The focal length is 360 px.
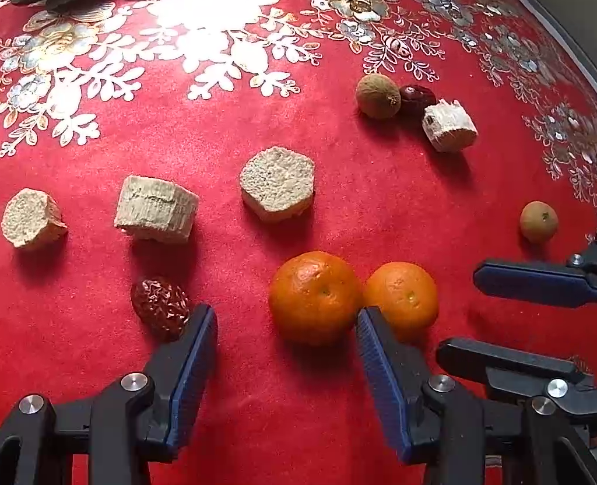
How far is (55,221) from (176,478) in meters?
0.11

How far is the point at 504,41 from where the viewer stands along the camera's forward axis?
0.27m

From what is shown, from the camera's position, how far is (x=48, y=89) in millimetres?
150

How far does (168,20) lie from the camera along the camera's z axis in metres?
0.18

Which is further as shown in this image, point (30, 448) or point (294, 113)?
point (294, 113)

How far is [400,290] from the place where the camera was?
129mm

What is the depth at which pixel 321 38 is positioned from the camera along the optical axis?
0.20 metres

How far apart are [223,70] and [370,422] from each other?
18.6 cm

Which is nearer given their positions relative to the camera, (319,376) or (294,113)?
(319,376)

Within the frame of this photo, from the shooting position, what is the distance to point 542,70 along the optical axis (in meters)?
0.27

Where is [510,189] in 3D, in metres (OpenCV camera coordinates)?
(0.134, -0.032, 0.197)

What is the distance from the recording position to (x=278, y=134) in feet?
0.56

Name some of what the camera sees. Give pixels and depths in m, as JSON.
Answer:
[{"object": "wrinkled red date", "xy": [160, 307], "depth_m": 0.118}, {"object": "lone longan", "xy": [538, 220], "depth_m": 0.169}, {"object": "smaller", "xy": [401, 299], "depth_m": 0.128}, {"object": "larger", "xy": [315, 296], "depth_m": 0.119}]

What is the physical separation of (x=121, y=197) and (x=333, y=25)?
0.603 ft

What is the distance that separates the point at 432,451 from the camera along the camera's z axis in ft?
0.21

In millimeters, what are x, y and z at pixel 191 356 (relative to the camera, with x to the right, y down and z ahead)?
(-29, 31, 90)

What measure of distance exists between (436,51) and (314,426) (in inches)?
10.18

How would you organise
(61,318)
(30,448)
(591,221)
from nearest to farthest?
(30,448)
(61,318)
(591,221)
